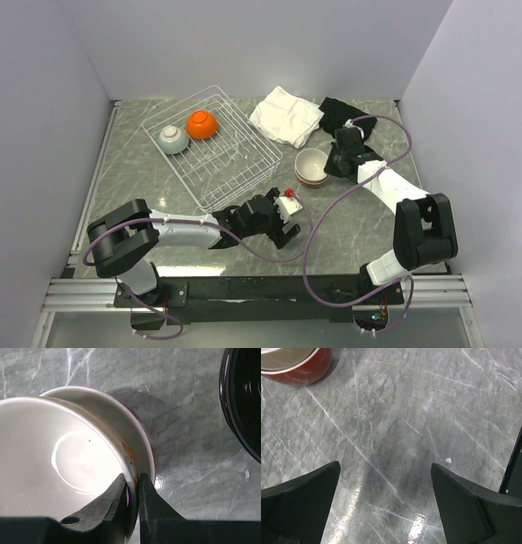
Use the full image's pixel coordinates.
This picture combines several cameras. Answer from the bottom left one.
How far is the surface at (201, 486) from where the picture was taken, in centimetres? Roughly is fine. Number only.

21

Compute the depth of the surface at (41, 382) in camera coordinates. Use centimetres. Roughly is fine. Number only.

23

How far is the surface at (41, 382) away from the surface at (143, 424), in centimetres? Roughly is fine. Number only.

11

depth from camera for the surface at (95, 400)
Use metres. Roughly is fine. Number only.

0.17

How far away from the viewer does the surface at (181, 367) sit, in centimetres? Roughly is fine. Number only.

19

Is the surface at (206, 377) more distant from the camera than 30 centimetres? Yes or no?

no

